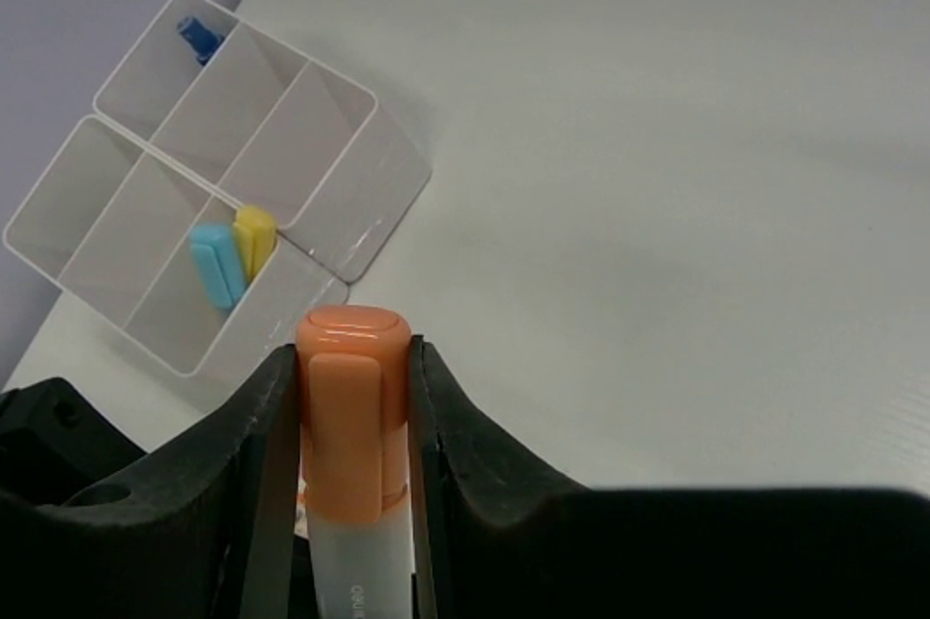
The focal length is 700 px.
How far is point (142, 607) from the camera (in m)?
0.05
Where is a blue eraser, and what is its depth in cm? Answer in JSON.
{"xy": [216, 265], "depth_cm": 35.9}
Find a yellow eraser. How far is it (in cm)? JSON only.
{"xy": [251, 237], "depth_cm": 36.5}
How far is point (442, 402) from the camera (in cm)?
10.9
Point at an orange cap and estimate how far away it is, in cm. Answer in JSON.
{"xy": [353, 408], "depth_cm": 13.9}
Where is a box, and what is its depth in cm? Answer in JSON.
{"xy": [367, 198], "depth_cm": 40.7}
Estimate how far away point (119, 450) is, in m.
0.18
